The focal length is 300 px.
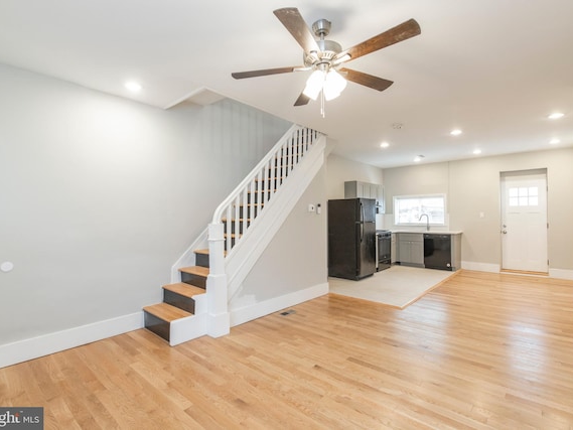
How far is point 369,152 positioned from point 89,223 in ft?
16.0

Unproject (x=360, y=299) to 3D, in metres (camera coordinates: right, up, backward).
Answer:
(1.08, -1.24, -4.29)

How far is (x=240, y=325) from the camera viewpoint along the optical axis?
338cm

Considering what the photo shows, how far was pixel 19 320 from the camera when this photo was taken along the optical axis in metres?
2.64

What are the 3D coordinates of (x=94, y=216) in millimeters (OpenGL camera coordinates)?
(-1940, -12, -3060)

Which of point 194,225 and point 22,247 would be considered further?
point 194,225

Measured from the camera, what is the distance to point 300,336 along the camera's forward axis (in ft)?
10.00

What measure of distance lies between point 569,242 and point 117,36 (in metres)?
7.52

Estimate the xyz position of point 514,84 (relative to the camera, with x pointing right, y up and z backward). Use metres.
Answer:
(2.24, 1.28, -2.83)

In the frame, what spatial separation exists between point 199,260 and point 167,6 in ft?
8.81

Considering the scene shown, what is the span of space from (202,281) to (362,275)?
10.5 feet

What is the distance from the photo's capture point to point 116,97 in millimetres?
3216

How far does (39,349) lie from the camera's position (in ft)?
8.88

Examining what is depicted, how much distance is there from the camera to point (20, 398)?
2104mm

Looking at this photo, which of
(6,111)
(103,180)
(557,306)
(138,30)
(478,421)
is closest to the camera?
(478,421)

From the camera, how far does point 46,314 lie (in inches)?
109

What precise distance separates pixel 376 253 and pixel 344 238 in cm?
96

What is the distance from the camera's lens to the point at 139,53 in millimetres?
2397

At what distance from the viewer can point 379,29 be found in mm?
2038

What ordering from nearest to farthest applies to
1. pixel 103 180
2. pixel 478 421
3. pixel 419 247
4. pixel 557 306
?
pixel 478 421 → pixel 103 180 → pixel 557 306 → pixel 419 247

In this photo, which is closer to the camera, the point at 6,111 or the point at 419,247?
the point at 6,111

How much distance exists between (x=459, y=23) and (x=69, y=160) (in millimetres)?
3464

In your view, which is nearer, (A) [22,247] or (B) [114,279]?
(A) [22,247]
